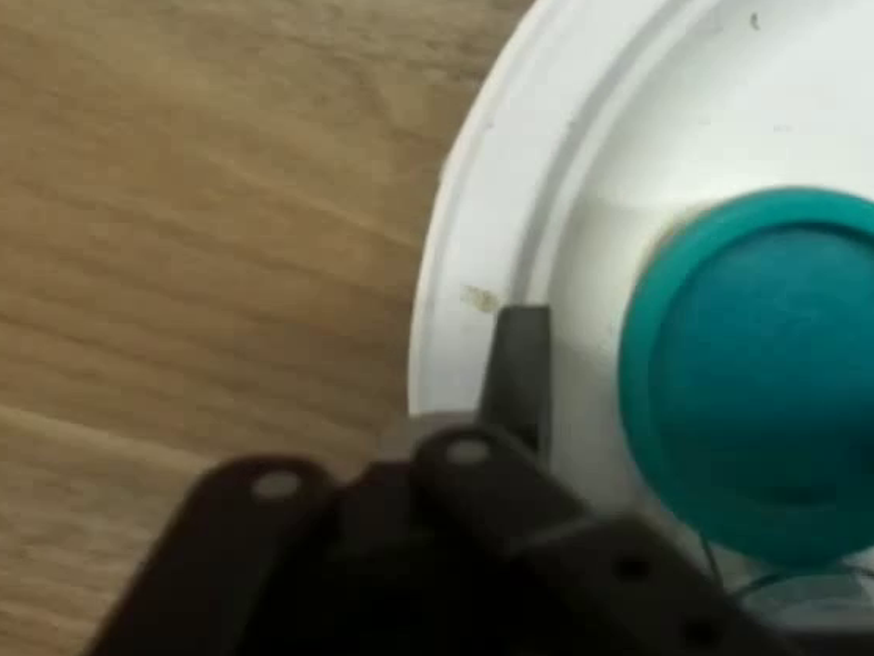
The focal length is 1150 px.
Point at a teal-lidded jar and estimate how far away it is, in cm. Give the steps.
Position in the image: (805, 364)
Opposite edges: (802, 189), (802, 565)
Size in the image = 565 - 189 = 376 px
True size ≈ 5.8 cm
Distance from the camera = focal length * true size / size in the image = 1150 * 5.8 / 376 = 17.7 cm
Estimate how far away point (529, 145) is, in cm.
18.4
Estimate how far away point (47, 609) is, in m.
0.21
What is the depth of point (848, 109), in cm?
20.3
